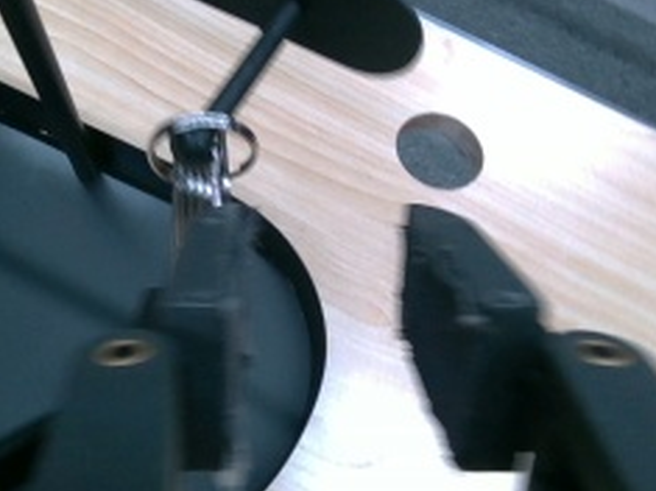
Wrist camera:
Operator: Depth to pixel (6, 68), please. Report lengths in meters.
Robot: 0.31
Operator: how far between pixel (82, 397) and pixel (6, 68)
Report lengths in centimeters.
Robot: 31
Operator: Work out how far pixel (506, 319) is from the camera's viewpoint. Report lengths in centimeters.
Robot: 7
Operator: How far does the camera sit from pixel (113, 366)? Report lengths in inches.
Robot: 3
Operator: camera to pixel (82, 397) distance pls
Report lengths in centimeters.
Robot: 6
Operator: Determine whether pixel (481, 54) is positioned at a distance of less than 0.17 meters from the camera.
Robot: Nope.
